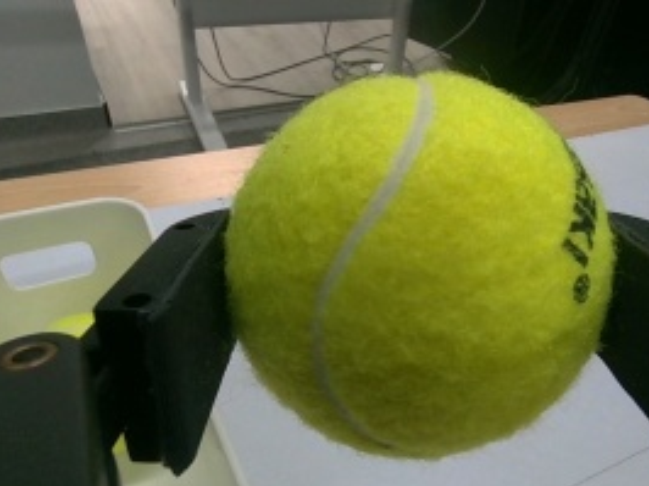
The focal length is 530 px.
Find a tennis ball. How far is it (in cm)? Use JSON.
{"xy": [423, 250], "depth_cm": 7.6}
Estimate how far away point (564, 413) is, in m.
0.32
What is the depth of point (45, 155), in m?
1.57
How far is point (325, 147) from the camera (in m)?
0.08
